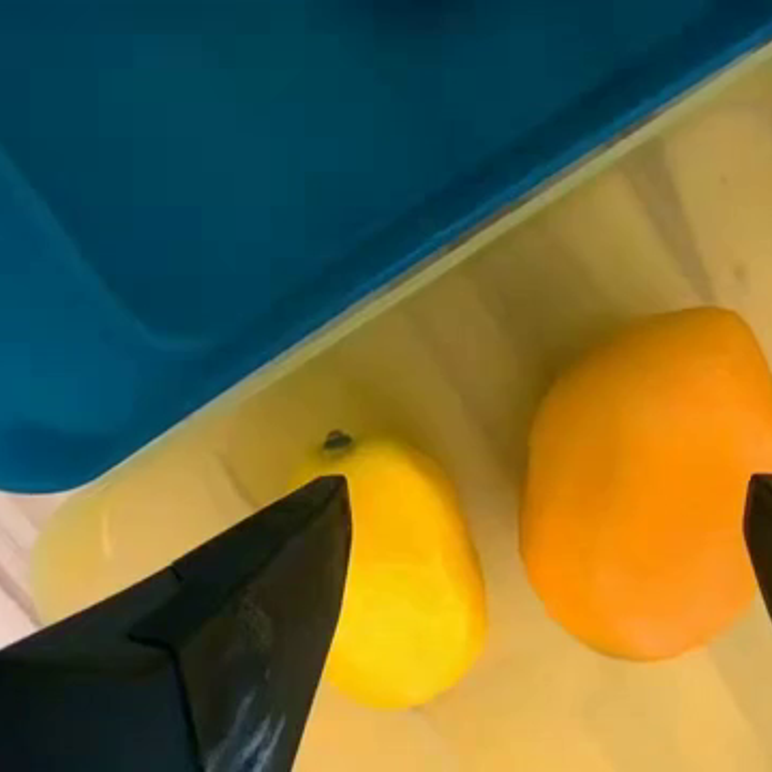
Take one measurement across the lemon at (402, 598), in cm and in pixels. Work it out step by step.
Physical size ≈ 6.0 cm
Edges: (387, 439), (412, 704)
Apparent size = √((412 − 387)² + (704 − 439)²) = 266 px
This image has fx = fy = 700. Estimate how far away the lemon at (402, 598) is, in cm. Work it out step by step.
Distance = focal length × physical size / apparent size = 700 × 6.0 / 266 = 15.8 cm
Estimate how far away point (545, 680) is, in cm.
20.6
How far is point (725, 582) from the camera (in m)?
0.130
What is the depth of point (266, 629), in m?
0.076
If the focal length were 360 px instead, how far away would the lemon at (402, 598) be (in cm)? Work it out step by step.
Distance = focal length × physical size / apparent size = 360 × 6.0 / 266 = 8.1 cm
